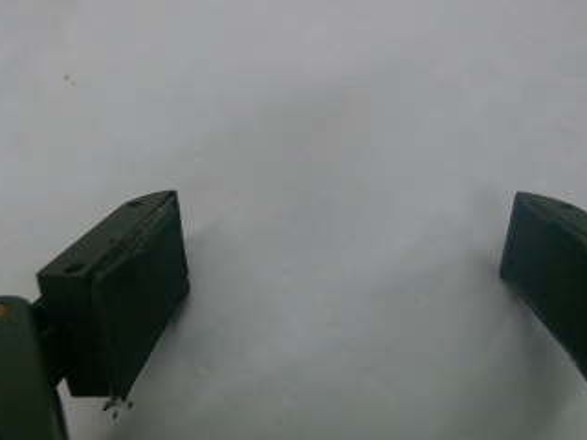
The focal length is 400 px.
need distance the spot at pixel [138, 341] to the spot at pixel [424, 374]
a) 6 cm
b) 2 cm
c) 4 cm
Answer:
a)
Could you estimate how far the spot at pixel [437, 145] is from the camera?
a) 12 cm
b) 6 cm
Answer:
a)
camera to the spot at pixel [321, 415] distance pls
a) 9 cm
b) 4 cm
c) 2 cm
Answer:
a)
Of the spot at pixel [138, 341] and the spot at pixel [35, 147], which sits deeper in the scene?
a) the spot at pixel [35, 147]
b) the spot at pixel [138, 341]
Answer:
a)
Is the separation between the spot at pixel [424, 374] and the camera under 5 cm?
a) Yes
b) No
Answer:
b)
